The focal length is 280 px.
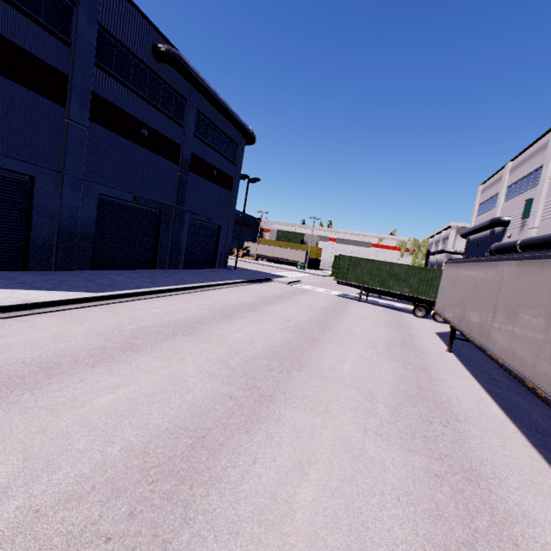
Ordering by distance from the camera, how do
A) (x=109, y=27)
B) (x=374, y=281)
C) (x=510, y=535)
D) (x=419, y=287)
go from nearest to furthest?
(x=510, y=535) → (x=109, y=27) → (x=419, y=287) → (x=374, y=281)

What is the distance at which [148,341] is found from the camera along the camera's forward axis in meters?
7.78

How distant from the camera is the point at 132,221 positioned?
1827 cm

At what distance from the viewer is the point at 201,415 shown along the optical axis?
4.91 metres

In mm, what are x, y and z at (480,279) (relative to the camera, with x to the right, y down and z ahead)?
(6853, 129, 9195)

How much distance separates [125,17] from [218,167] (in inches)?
452

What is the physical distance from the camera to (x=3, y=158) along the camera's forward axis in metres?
11.5

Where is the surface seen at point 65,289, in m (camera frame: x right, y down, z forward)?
(-8.19, 0.56, 10.77)

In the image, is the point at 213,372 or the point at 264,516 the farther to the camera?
the point at 213,372

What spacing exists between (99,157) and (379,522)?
61.4 ft

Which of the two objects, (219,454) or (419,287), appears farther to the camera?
(419,287)

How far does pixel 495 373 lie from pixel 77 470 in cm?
1243

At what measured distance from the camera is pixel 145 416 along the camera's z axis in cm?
465

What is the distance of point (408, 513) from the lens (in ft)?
11.9

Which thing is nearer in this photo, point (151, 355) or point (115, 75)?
point (151, 355)

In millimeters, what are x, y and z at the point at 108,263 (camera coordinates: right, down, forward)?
(-10431, -728, 17250)

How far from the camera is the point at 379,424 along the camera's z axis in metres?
5.53

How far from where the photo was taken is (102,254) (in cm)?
1670

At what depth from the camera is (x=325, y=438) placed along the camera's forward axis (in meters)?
4.84

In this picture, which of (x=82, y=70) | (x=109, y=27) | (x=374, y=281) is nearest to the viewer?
(x=82, y=70)

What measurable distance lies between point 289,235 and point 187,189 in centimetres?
4528

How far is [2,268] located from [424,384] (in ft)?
57.4

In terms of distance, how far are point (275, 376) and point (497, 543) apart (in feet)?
14.8
